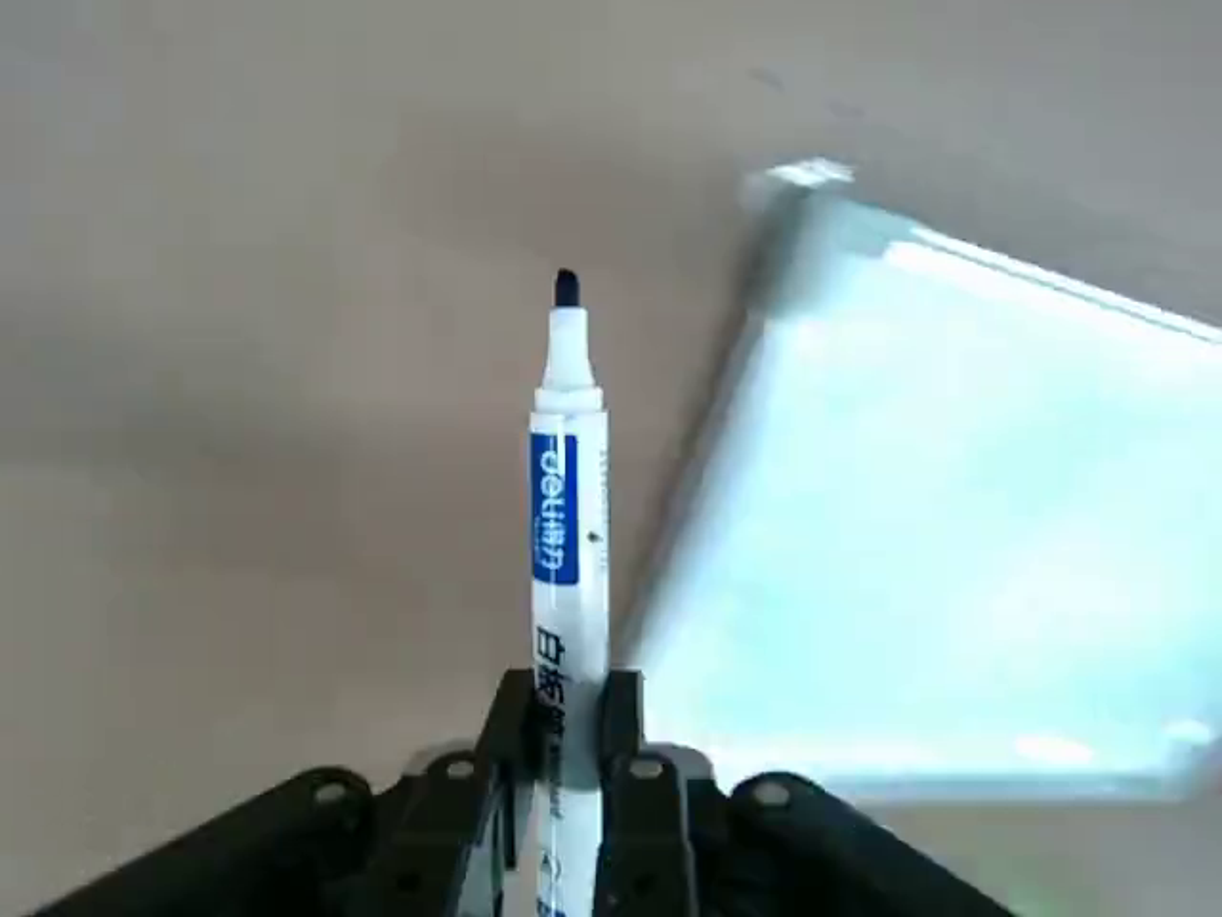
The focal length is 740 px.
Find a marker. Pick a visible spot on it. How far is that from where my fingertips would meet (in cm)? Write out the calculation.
Where the fingertips would meet: pixel (575, 709), depth ≈ 15.6 cm
Marker: pixel (569, 621), depth ≈ 13.1 cm
Forward = object depth - fingertip depth = 13.1 - 15.6 = -2.5 cm
Right of the fingertips ≈ 0.0 cm
Down from the fingertips ≈ -2.4 cm
Straight-line distance = √(forward² + right² + down²) = √((-2.5)² + 0.0² + (-2.4)²) = 3.5 cm
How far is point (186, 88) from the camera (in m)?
0.20
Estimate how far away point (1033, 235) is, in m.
0.29
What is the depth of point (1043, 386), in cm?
32.3
